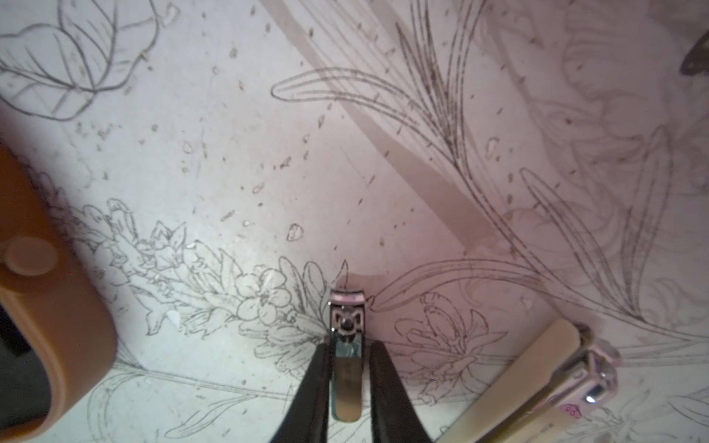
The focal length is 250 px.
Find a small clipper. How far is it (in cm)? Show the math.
Location: (345, 302)
Opposite edges: (345, 421), (346, 291)
Span in pixels = √((346 − 345)² + (421 − 291)²) = 130 px
Physical span ≈ 4.9 cm
Distance = focal length × physical span / span in pixels = 250 × 4.9 / 130 = 9.4 cm
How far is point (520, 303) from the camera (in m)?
0.090
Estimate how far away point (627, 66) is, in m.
0.073
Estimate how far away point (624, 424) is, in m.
0.101
